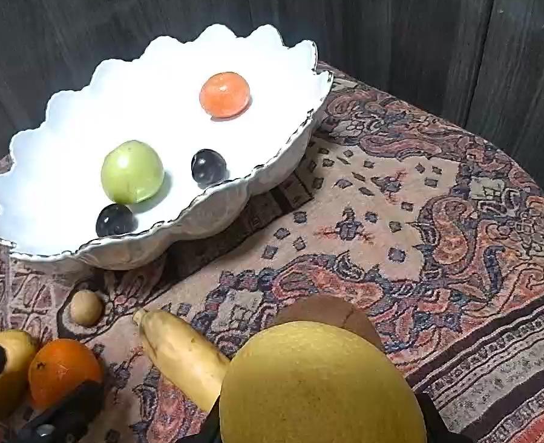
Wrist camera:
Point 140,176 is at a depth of 24.9cm.
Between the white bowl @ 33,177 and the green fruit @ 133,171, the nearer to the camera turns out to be the green fruit.
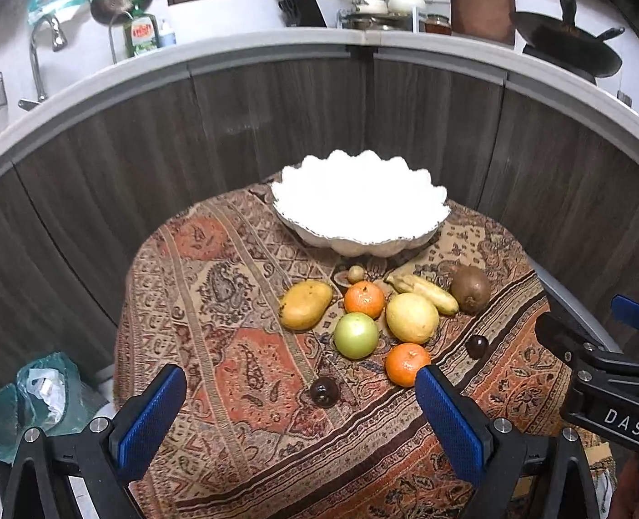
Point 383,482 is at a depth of 18.7cm.
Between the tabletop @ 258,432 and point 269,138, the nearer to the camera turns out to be the tabletop @ 258,432.
